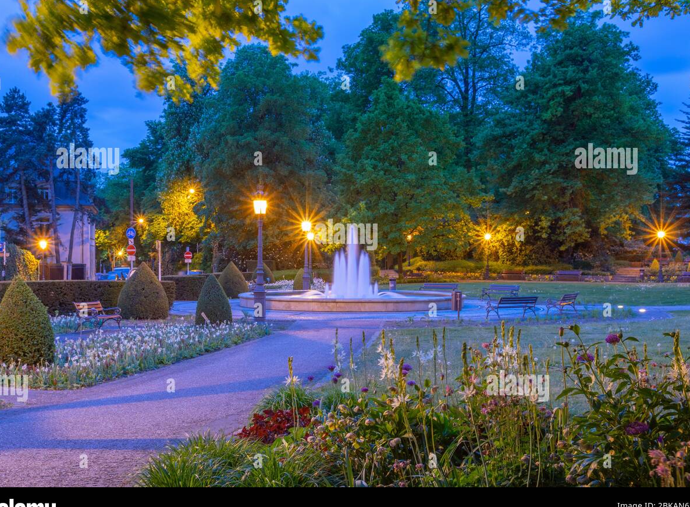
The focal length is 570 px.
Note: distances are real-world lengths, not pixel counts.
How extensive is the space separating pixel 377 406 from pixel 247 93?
134 feet

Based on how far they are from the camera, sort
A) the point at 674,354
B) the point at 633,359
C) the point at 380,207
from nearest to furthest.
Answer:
the point at 674,354
the point at 633,359
the point at 380,207

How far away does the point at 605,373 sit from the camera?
3.50 metres

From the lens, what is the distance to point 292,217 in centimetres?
4546

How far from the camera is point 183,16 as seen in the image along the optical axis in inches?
155

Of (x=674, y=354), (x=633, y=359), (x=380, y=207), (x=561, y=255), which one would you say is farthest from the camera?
(x=561, y=255)

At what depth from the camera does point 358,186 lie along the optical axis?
138 ft

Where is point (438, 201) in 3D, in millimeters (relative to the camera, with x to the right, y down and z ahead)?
(6581, -3642, 40483)

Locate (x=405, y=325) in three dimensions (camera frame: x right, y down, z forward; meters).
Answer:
(1.76, 2.09, 16.73)

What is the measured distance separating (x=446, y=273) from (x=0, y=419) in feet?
134

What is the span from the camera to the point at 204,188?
45.4 meters

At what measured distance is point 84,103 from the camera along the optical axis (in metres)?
27.1

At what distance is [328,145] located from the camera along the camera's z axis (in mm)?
50618

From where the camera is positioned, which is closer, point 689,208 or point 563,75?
point 563,75

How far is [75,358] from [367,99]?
4311 centimetres

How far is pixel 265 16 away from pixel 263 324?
12.8 m

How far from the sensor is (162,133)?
55.6 m

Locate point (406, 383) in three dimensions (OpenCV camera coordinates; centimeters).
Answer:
(49, 104, 457)

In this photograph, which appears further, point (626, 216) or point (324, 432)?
point (626, 216)

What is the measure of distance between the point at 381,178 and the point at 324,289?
1159 centimetres

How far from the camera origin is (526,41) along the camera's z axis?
45473mm

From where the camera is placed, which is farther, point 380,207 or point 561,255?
point 561,255

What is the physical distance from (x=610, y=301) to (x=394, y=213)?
64.3 ft
